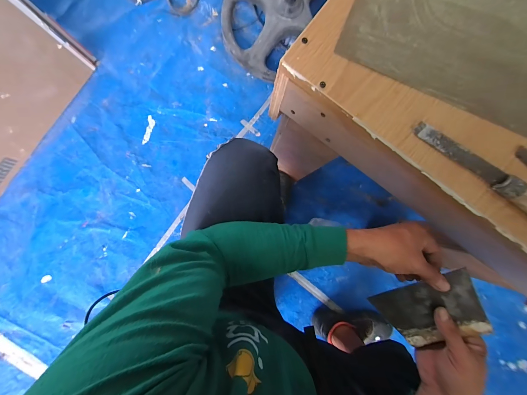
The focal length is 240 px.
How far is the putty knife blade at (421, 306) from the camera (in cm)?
38.2
